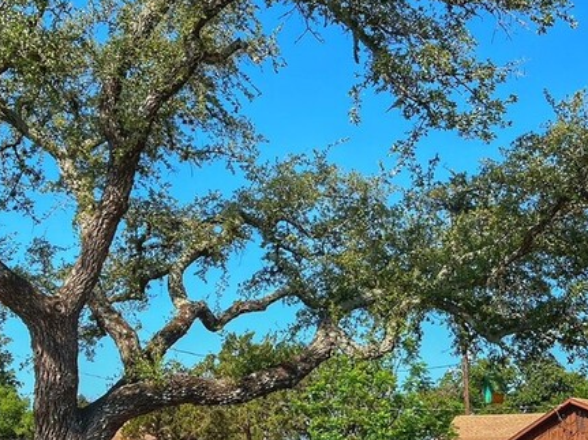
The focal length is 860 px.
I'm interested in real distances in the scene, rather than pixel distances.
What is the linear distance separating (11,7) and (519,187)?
22.0 feet

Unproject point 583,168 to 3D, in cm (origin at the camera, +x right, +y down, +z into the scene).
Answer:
(368, -66, 1103)

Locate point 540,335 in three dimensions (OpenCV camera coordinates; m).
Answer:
(3.58, 1.68, 12.48)

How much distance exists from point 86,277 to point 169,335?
1.67m

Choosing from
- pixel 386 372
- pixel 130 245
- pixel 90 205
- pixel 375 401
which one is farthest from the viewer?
pixel 375 401

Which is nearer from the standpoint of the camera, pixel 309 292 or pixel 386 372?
pixel 309 292

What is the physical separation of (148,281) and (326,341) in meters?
3.37

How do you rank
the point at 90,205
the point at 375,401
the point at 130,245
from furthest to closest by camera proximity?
the point at 375,401 → the point at 130,245 → the point at 90,205

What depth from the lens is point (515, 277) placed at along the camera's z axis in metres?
12.3

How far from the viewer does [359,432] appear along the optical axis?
3097 cm

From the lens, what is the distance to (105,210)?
37.6 feet

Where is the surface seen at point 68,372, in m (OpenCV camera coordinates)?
(-2.90, 1.97, 11.09)

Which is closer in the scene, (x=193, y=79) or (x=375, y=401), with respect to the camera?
(x=193, y=79)

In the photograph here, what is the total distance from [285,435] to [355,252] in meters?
34.9

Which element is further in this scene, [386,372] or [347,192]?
[386,372]

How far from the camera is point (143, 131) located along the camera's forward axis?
11.3 m

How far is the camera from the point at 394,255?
12059mm

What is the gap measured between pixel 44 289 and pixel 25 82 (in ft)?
13.9

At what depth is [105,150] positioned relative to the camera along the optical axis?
12434 millimetres

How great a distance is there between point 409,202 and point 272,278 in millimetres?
2496

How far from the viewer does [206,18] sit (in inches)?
448

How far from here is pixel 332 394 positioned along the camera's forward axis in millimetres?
25548

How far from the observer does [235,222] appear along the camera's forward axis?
41.3 ft
